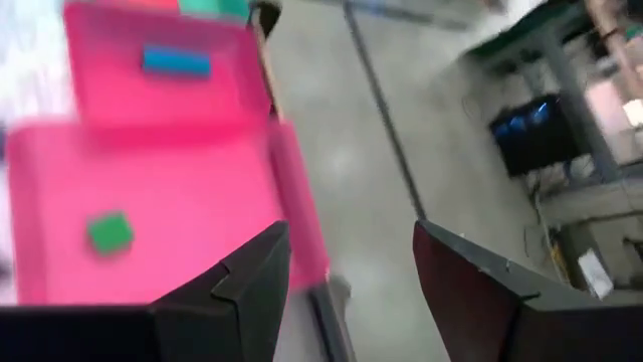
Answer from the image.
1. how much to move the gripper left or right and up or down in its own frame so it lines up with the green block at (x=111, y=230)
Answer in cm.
left 20.1 centimeters, down 9.0 centimeters
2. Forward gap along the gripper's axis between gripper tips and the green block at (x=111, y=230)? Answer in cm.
16.5 centimeters
